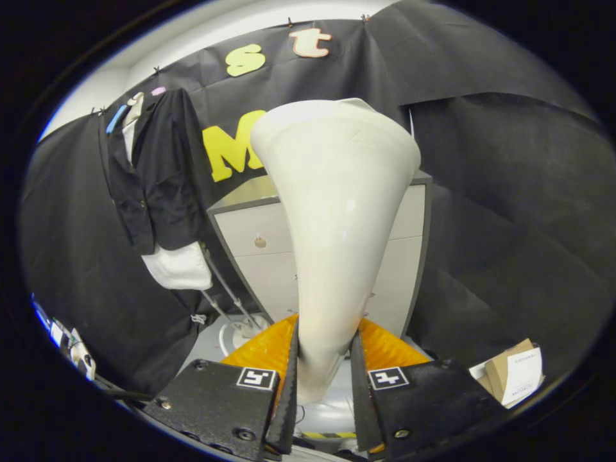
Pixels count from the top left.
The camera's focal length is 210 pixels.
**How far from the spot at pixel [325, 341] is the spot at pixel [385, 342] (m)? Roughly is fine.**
0.04 metres

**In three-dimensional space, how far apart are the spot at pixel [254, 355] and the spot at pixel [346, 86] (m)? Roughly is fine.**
0.71 metres

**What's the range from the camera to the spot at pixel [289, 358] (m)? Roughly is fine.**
0.08 metres

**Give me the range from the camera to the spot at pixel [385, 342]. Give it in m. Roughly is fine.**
0.09 metres

